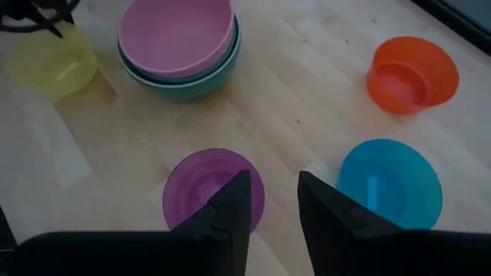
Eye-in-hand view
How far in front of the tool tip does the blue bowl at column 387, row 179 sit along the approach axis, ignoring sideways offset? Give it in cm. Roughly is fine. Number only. 20
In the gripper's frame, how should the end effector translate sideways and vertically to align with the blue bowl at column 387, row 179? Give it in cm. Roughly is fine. right by 18; down by 11
